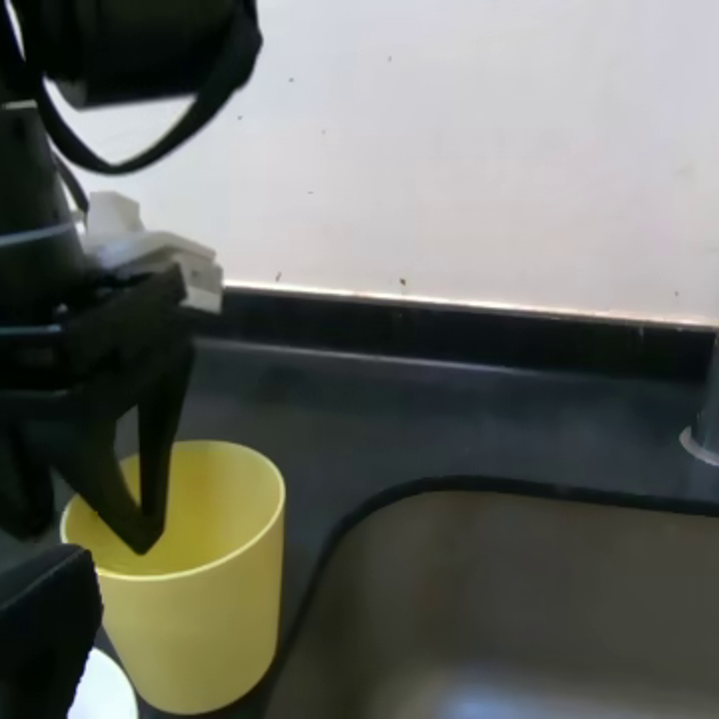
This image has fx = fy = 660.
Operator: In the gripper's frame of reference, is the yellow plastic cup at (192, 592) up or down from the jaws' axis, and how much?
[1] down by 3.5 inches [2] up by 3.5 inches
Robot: 1
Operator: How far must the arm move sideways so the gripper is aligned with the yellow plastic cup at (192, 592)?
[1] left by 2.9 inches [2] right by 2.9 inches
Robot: 1
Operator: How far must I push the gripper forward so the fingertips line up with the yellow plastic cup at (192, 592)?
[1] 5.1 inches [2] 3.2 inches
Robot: 2
